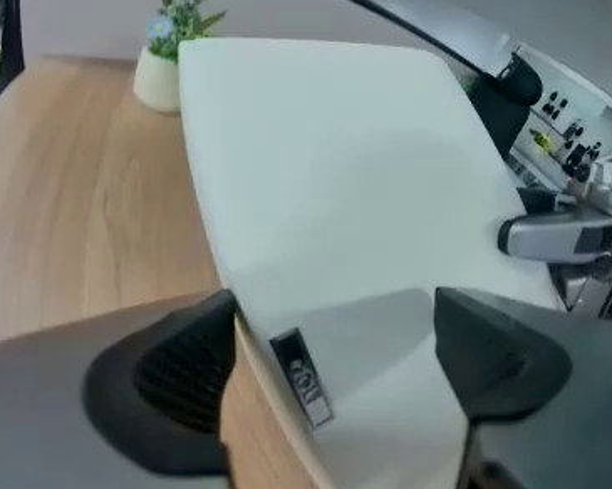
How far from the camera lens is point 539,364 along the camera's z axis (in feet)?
0.143

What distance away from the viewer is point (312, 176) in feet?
0.319

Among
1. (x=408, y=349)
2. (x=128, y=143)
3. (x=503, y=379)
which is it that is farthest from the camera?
(x=128, y=143)

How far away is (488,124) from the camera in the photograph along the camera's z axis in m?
0.822

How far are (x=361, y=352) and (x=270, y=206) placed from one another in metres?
0.064

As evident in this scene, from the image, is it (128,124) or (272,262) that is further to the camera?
(128,124)

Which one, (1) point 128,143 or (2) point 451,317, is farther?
(1) point 128,143

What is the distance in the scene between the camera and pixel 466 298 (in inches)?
2.92

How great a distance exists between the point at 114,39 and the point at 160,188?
382 millimetres

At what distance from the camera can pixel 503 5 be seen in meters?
2.312

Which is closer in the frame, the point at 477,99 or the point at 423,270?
the point at 423,270

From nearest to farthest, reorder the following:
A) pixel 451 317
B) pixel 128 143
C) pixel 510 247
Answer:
pixel 451 317, pixel 510 247, pixel 128 143

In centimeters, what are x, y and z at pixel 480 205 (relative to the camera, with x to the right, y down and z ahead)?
(10.9, -1.9, 13.7)

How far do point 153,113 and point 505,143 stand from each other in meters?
1.352

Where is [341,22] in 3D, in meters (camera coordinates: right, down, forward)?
(0.073, -0.511, 0.435)

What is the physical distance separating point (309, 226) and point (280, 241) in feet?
0.042

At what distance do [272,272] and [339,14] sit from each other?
62.6cm

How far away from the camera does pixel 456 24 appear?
3145mm

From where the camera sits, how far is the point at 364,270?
9.9cm

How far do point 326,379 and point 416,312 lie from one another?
0.046 meters

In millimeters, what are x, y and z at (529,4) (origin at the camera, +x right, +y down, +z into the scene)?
(3705, -3688, 1931)

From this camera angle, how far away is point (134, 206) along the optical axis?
22.8 cm

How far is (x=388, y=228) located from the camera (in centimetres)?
10.2
